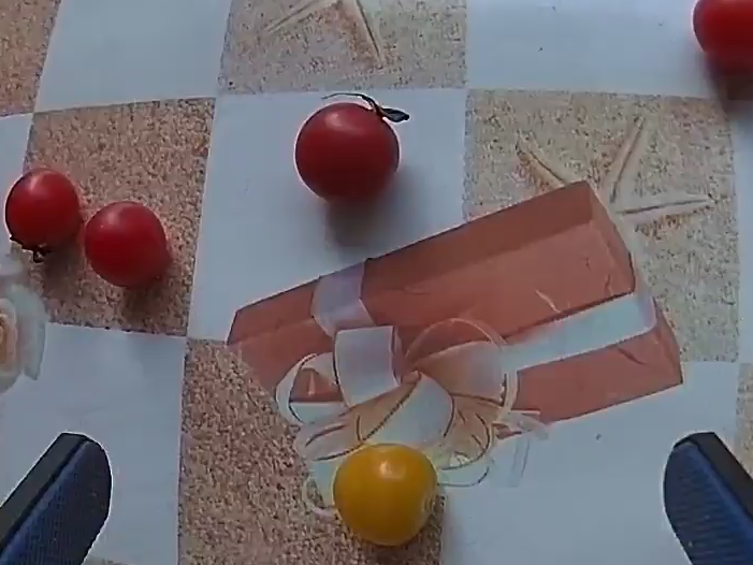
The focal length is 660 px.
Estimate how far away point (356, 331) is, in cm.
15.2
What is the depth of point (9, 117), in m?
0.185
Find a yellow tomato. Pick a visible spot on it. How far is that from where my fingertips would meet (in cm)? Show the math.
Where the fingertips would meet: pixel (389, 435), depth ~ 12.9 cm
Yellow tomato: pixel (386, 486), depth ~ 12.9 cm
Forward = object depth - fingertip depth = 12.9 - 12.9 = 0.0 cm
Right of the fingertips ~ -0.1 cm
Down from the fingertips ~ 1.1 cm
Distance = sqrt(forward**2 + right**2 + down**2) = sqrt(0.0**2 + (-0.1)**2 + 1.1**2) = 1.1 cm
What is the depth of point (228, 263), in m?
0.161
